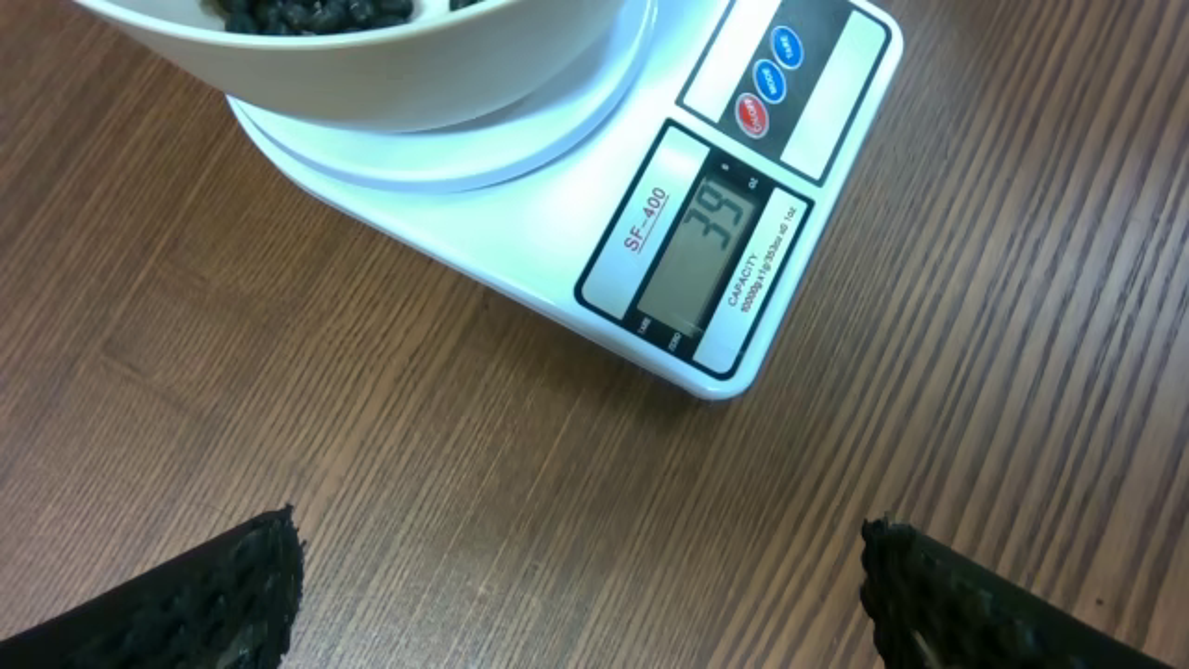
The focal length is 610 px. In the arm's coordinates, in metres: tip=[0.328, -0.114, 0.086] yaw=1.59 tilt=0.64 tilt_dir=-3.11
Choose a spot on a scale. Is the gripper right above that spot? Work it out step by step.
Scale: at (628, 197)
Going straight down, the gripper lands at: (594, 500)
Error right in the image ≈ 0.010 m
Error up in the image ≈ 0.093 m
Image right, in the arm's axes = (cos(yaw), sin(yaw)) = (cos(1.59), sin(1.59)) = (-0.019, 1.000)
Image up, in the arm's axes = (-sin(yaw), cos(yaw)) = (-1.000, -0.019)
Move = error right · image right + error up · image up = 0.010 · (-0.019, 1.000) + 0.093 · (-1.000, -0.019) = (-0.093, 0.008) m
New position = tip + move = (0.328, -0.114) + (-0.093, 0.008) = (0.235, -0.106) m
Distance to move = √((-0.093)² + 0.008²) = 0.093 m
Lined up (within 0.02 m)? 0.093 ≥ 0.02, so no
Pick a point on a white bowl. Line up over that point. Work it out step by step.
White bowl: at (411, 77)
Going straight down, the gripper lands at: (594, 500)
Error right in the image ≈ -0.036 m
Error up in the image ≈ 0.088 m
Image right, in the arm's axes = (cos(yaw), sin(yaw)) = (cos(1.59), sin(1.59)) = (-0.019, 1.000)
Image up, in the arm's axes = (-sin(yaw), cos(yaw)) = (-1.000, -0.019)
Move = error right · image right + error up · image up = -0.036 · (-0.019, 1.000) + 0.088 · (-1.000, -0.019) = (-0.087, -0.038) m
New position = tip + move = (0.328, -0.114) + (-0.087, -0.038) = (0.241, -0.152) m
Distance to move = √((-0.087)² + (-0.038)²) = 0.095 m
Lined up already (within 0.02 m)? 0.095 ≥ 0.02, so no
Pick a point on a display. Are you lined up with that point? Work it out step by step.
Display: at (716, 222)
Going straight down, the gripper lands at: (594, 500)
Error right in the image ≈ 0.038 m
Error up in the image ≈ 0.087 m
Image right, in the arm's axes = (cos(yaw), sin(yaw)) = (cos(1.59), sin(1.59)) = (-0.019, 1.000)
Image up, in the arm's axes = (-sin(yaw), cos(yaw)) = (-1.000, -0.019)
Move = error right · image right + error up · image up = 0.038 · (-0.019, 1.000) + 0.087 · (-1.000, -0.019) = (-0.088, 0.036) m
New position = tip + move = (0.328, -0.114) + (-0.088, 0.036) = (0.240, -0.078) m
Distance to move = √((-0.088)² + 0.036²) = 0.095 m
Lined up (within 0.02 m)? 0.095 ≥ 0.02, so no
